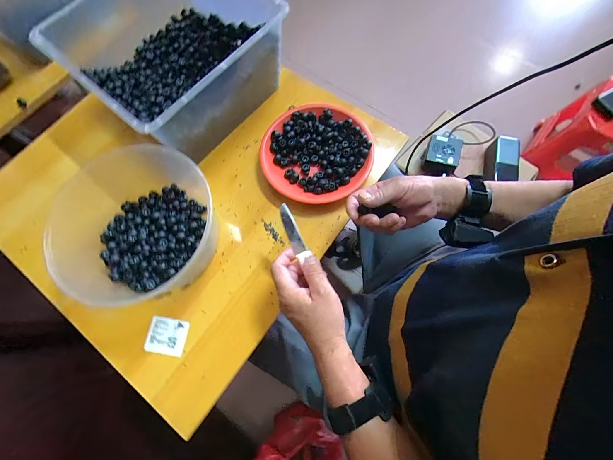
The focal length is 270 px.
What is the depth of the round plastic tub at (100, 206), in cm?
42.9
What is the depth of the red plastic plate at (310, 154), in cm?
49.1
